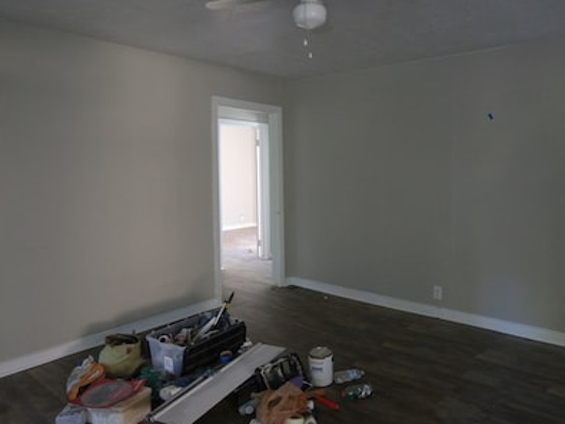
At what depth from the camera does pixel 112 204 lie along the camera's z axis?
3.72 meters

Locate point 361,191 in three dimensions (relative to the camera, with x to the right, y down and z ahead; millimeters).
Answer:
(866, -227, 4429)

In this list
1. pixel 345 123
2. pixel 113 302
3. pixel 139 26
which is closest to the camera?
pixel 139 26

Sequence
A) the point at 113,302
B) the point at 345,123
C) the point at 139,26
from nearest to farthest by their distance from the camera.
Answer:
the point at 139,26
the point at 113,302
the point at 345,123

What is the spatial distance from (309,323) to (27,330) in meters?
2.16

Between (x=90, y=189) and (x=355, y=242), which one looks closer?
(x=90, y=189)

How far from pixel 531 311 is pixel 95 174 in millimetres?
3745

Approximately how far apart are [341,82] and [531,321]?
9.79 feet

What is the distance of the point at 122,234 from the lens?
3790 mm

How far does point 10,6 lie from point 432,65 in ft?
10.5

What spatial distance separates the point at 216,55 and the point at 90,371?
2.68 meters

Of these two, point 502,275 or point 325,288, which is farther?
point 325,288

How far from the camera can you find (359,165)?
14.5 feet

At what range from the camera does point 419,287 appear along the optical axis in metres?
4.02

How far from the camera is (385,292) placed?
14.2 ft

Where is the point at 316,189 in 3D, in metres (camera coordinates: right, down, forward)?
(0.43, -0.26, 4.87)

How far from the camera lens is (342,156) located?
456 centimetres

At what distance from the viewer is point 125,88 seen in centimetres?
370

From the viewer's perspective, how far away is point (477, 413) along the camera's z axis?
7.81 feet

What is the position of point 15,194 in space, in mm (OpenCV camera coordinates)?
(-1838, -138, 3262)

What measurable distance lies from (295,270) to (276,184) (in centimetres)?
107

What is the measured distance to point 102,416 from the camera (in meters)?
2.58
